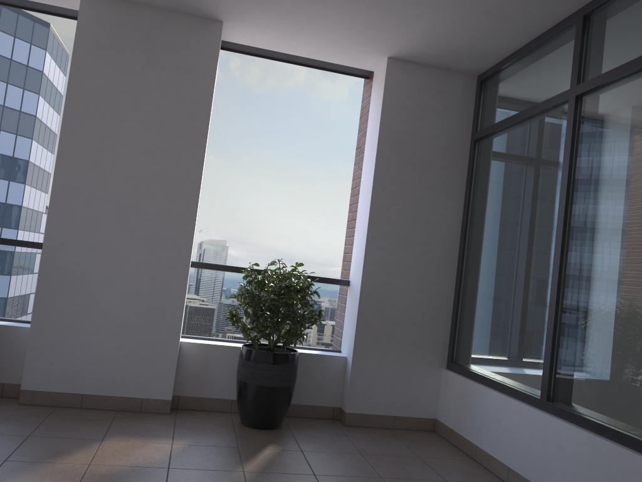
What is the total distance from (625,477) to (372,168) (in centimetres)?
271

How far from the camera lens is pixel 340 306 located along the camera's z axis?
15.2ft

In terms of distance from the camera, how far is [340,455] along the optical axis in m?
3.52

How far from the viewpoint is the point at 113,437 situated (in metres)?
3.33

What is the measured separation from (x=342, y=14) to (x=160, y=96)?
1429 mm

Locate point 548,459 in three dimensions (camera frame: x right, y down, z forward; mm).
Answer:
(1243, 1191, 3031)

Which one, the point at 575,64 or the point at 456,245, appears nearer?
the point at 575,64

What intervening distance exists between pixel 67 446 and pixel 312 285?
2148 mm

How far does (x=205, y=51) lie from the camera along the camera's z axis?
13.5ft

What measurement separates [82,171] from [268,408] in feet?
6.89

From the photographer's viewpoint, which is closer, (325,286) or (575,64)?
(575,64)

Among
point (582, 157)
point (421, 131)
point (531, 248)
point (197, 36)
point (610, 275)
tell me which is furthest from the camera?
point (421, 131)

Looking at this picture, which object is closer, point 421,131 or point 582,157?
point 582,157

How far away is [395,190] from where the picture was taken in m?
4.40

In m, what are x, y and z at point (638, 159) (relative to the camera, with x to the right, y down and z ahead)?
(1.58, -0.40, 2.77)

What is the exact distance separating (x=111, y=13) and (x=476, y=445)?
13.0 feet

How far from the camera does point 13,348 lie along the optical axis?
12.8 ft

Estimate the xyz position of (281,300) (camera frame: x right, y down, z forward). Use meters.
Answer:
(-0.27, 0.40, 3.75)

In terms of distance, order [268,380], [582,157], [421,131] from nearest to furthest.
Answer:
[582,157]
[268,380]
[421,131]

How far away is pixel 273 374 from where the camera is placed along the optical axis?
3826 mm

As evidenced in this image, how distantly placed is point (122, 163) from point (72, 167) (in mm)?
336

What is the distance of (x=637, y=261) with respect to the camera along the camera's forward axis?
269 cm

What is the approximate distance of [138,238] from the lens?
397cm
